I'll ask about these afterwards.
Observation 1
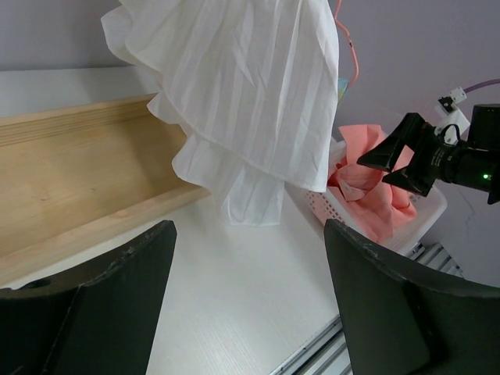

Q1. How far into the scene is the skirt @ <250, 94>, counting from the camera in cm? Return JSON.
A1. {"answer_cm": 30.4}

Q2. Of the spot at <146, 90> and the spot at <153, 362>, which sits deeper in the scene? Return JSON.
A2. {"answer": "spot at <146, 90>"}

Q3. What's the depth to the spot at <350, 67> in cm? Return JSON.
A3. {"answer_cm": 85.4}

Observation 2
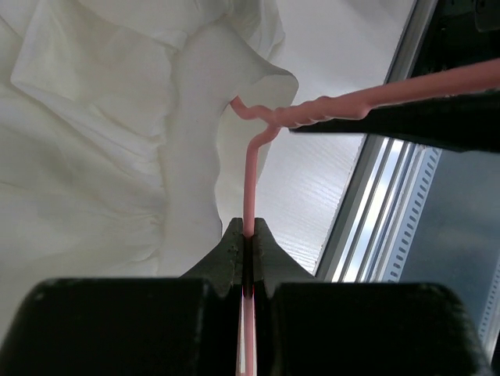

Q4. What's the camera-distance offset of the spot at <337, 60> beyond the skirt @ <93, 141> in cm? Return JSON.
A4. {"answer_cm": 11.3}

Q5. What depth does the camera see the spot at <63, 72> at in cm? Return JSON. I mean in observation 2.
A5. {"answer_cm": 18.3}

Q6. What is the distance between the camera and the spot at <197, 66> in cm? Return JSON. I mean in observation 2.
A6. {"answer_cm": 21.5}

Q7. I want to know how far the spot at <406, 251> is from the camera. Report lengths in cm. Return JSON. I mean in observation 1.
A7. {"answer_cm": 60.6}

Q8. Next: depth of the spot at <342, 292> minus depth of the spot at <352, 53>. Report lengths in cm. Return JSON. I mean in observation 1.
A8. {"answer_cm": -71.0}

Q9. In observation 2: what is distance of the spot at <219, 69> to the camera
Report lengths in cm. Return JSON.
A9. {"answer_cm": 21.7}

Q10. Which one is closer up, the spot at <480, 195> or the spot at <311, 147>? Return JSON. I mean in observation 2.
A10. {"answer": "spot at <311, 147>"}

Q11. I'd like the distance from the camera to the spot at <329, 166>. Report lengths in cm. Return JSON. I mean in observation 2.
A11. {"answer_cm": 31.3}

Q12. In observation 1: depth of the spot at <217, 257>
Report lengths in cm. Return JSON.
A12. {"answer_cm": 53.2}

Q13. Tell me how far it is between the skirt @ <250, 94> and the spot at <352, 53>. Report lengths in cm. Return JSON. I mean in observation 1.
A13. {"answer_cm": 65.5}

